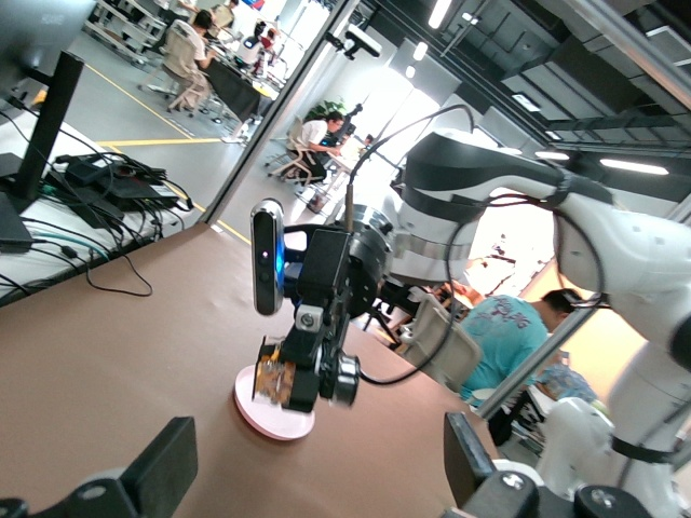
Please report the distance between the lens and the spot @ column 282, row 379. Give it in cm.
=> 43.5 cm
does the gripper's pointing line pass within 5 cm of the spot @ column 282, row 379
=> Nope
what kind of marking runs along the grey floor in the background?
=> yellow lines
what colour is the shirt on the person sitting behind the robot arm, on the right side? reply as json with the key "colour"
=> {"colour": "teal"}
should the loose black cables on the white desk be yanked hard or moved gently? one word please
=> gently
